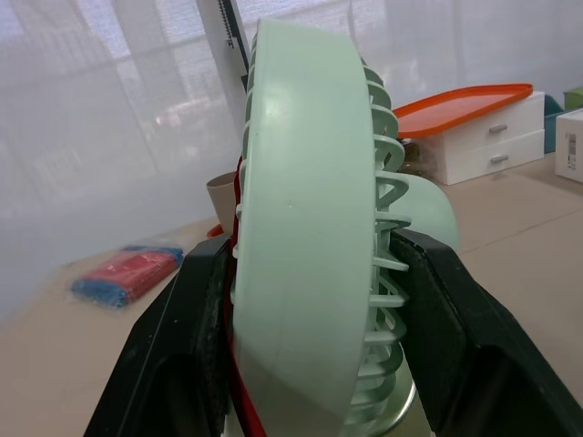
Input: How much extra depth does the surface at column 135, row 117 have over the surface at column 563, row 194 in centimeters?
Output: 28.0
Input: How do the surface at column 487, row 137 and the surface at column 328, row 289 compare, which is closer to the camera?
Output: surface at column 328, row 289
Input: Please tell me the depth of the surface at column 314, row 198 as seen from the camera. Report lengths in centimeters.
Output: 6.6
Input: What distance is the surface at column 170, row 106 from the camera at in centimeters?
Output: 73.1
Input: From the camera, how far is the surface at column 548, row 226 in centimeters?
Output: 39.3
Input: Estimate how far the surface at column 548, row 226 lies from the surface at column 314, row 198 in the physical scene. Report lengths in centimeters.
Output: 43.3
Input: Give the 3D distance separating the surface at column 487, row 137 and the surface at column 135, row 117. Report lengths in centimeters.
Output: 65.1
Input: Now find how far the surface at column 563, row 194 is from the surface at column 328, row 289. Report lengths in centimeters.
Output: 51.0
